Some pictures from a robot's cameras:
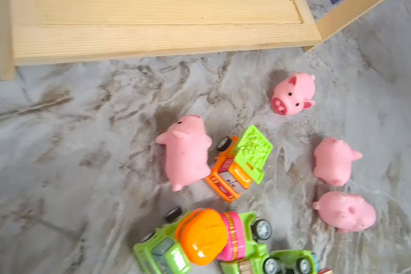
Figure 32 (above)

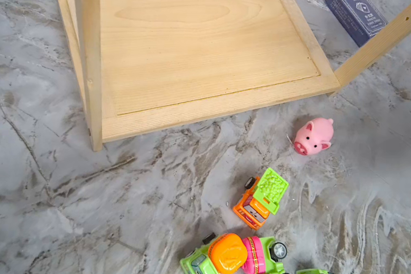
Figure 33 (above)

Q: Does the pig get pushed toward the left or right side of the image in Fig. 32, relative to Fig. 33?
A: left
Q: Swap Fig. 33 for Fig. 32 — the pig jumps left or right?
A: left
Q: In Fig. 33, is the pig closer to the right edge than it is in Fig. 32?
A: yes
